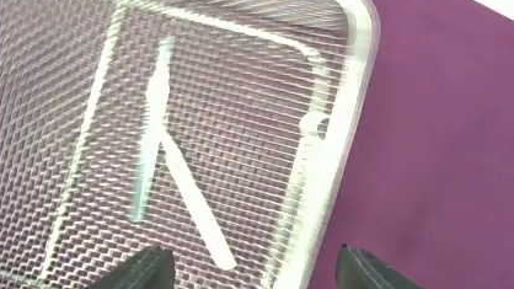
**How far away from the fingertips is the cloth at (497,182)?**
roughly 8.9 in

